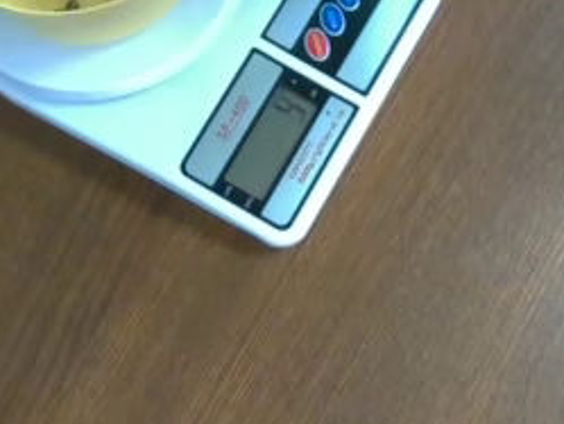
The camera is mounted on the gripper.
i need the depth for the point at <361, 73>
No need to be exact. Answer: 35 centimetres from the camera.
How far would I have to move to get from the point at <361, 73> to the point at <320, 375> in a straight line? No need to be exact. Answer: Approximately 14 centimetres.
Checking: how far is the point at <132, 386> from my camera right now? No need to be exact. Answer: Estimated at 32 centimetres.
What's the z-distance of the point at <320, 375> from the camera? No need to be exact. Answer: Roughly 32 centimetres.
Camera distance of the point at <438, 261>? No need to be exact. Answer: That's 34 centimetres.
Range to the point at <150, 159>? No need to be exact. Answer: Its depth is about 33 centimetres.
